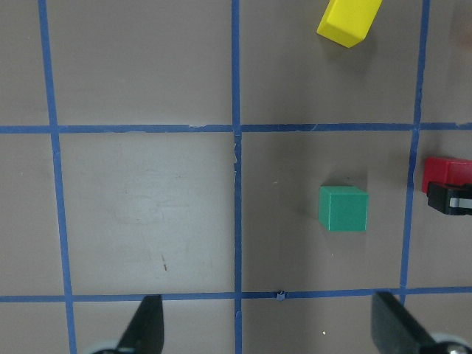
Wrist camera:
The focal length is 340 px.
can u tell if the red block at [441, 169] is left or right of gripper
Right.
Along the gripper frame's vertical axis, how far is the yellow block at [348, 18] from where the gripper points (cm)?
21.3 cm up.
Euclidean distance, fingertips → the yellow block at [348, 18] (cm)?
About 34.5 cm.
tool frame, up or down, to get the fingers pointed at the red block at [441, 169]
Up.
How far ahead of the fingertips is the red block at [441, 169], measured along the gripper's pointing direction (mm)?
About 276 mm.
